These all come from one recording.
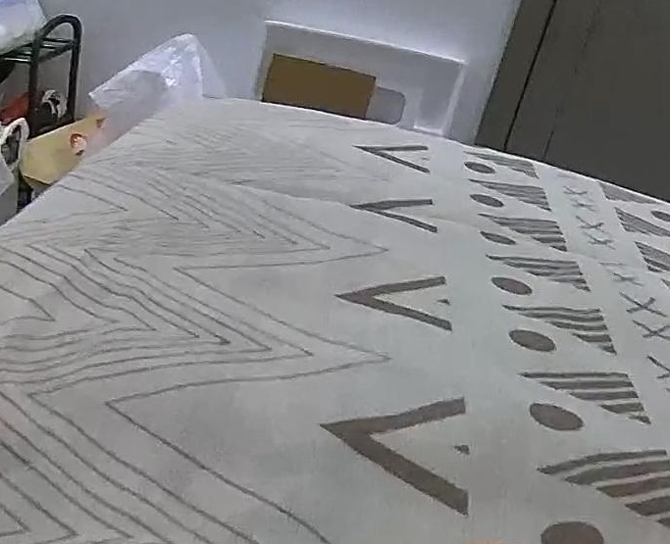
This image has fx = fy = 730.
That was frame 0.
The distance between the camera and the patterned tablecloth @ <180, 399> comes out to 21 cm.
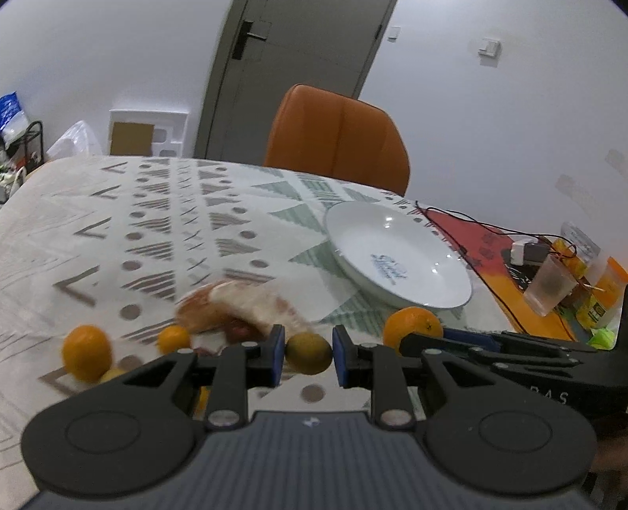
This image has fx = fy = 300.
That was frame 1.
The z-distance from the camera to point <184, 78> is 123 cm.
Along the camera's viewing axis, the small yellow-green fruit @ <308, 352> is 12 cm out.
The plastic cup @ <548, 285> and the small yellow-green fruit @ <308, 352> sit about 53 cm from each other.
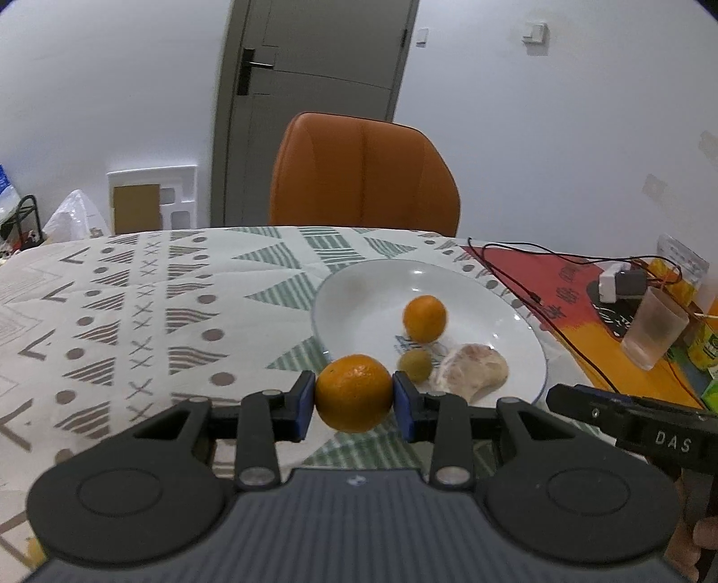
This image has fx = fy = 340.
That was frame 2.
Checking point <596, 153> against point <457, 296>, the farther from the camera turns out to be point <596, 153>.
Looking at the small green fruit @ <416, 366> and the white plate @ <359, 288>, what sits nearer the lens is the small green fruit.
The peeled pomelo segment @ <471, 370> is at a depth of 25 cm.
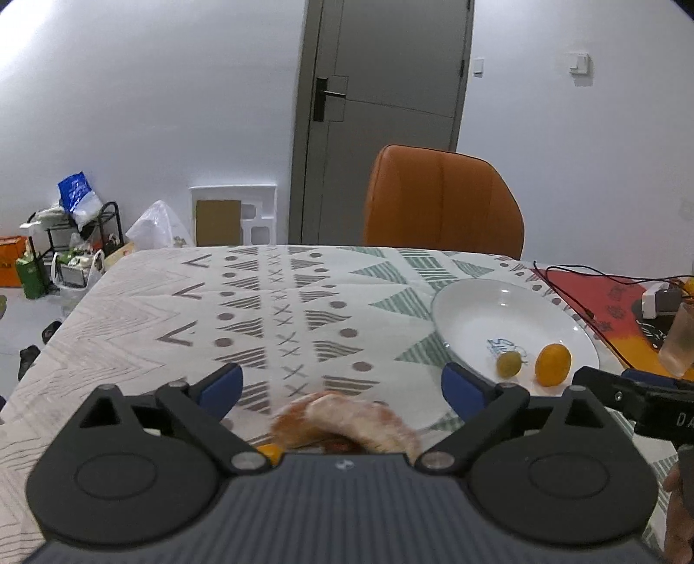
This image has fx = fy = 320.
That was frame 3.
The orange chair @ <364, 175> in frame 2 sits 72 cm from the camera.
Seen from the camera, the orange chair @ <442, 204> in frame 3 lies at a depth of 78 cm.
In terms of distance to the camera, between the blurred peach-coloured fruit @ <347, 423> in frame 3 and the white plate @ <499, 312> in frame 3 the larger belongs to the white plate.
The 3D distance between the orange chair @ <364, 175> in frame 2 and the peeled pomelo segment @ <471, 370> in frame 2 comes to 58 cm.
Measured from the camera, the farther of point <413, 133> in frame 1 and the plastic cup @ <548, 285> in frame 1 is point <413, 133> in frame 1.
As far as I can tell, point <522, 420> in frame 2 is 8 cm from the camera.
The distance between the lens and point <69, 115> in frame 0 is 172 cm.
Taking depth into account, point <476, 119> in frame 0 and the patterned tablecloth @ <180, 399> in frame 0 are 153 cm apart.
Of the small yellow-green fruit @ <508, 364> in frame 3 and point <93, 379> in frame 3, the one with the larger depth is the small yellow-green fruit @ <508, 364> in frame 3.
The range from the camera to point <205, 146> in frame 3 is 140 cm.
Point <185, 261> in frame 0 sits 28 cm from the camera.
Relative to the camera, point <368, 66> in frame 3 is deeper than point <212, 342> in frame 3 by 104 cm.
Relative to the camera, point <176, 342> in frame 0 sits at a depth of 23 cm.
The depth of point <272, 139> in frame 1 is 63 cm.
